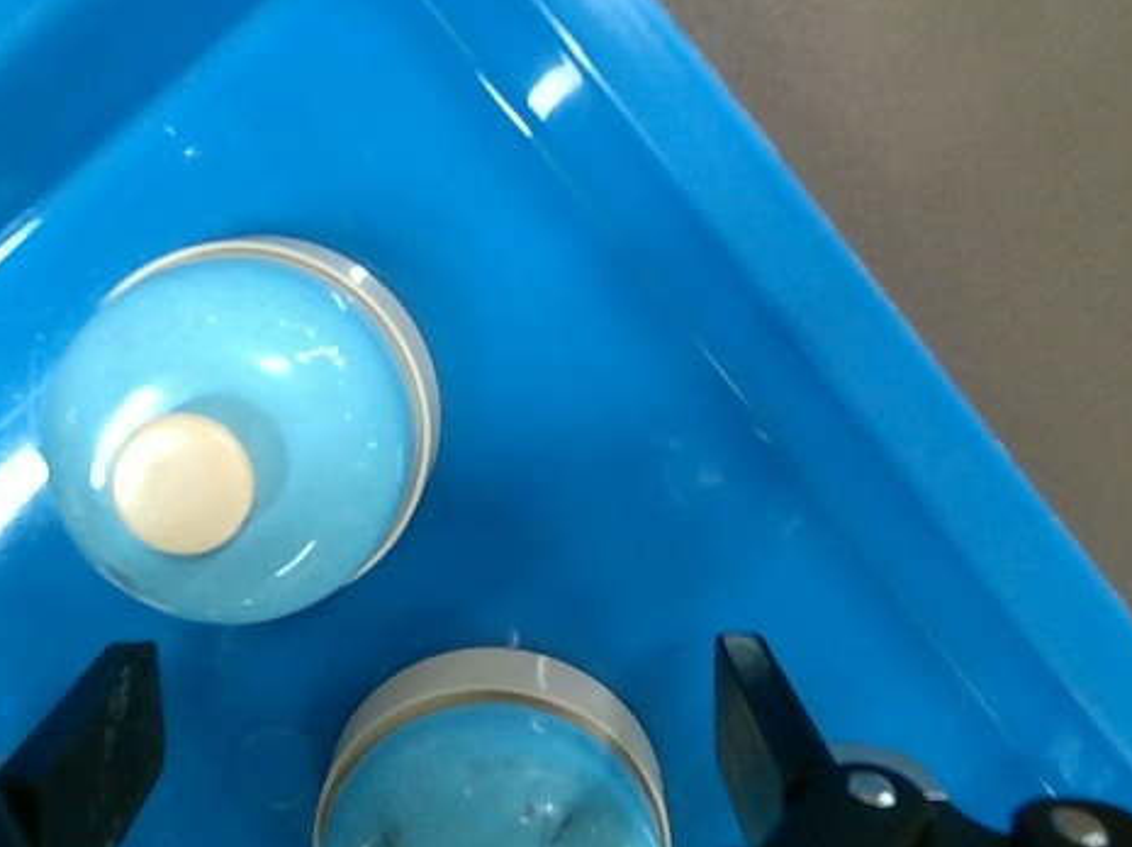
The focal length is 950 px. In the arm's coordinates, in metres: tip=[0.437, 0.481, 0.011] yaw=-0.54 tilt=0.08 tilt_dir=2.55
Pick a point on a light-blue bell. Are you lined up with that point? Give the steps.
Light-blue bell: at (490, 794)
Where the gripper would land: (446, 622)
Error right in the picture ≈ 0.010 m
Error up in the picture ≈ -0.015 m
Picture right, in the arm's axes = (cos(yaw), sin(yaw)) = (cos(-0.54), sin(-0.54)) = (0.858, -0.514)
Picture up, in the arm's axes = (-sin(yaw), cos(yaw)) = (0.514, 0.858)
Move = error right × picture right + error up × picture up = 0.010 × (0.858, -0.514) + (-0.015) × (0.514, 0.858) = (0.001, -0.018) m
Target = tip + move = (0.437, 0.481) + (0.001, -0.018) = (0.438, 0.463) m
Length of the move = √(0.001² + (-0.018)²) = 0.018 m
Lined up (within 0.02 m)? 0.018 < 0.02, so yes
